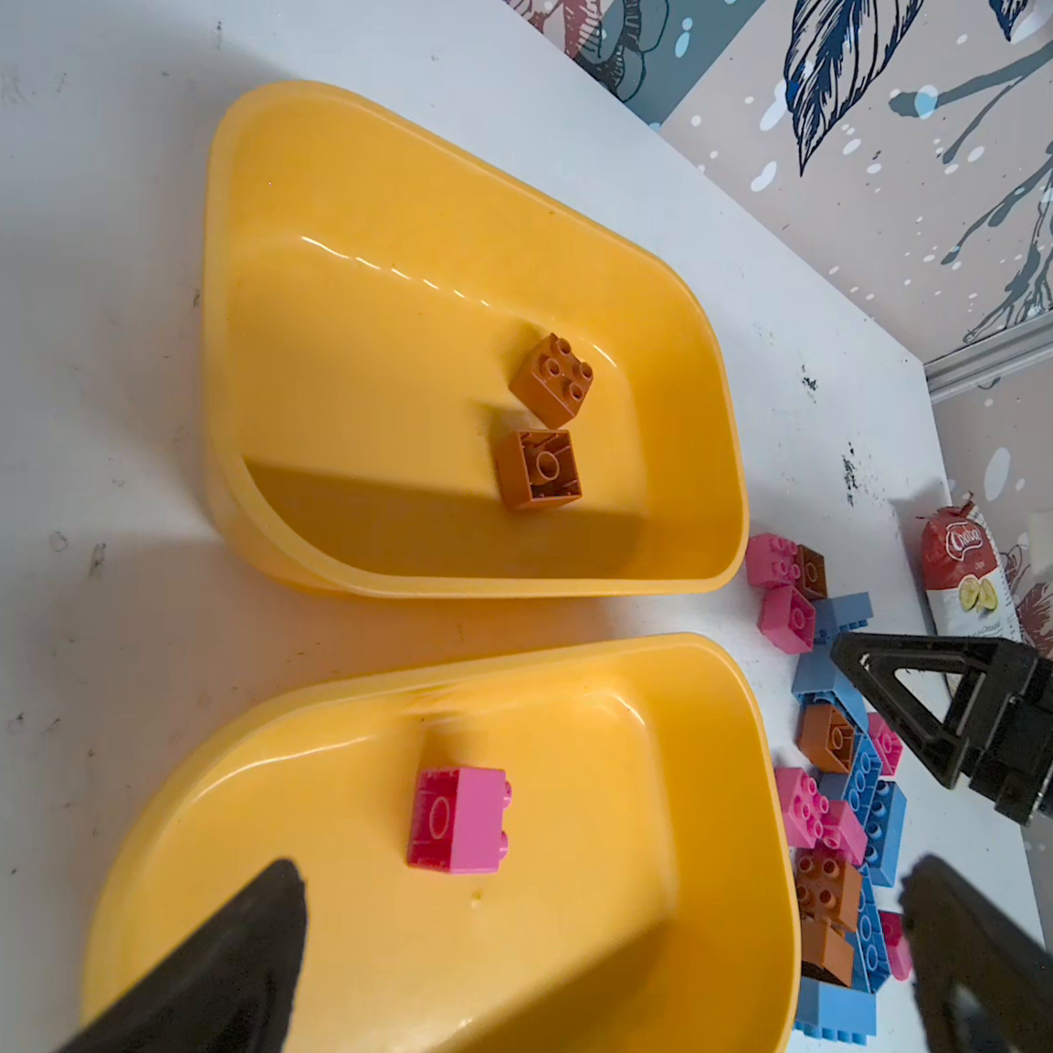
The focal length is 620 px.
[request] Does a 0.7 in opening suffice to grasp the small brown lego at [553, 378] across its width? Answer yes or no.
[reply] No.
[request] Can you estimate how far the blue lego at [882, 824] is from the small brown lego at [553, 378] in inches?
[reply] 13.8 in.
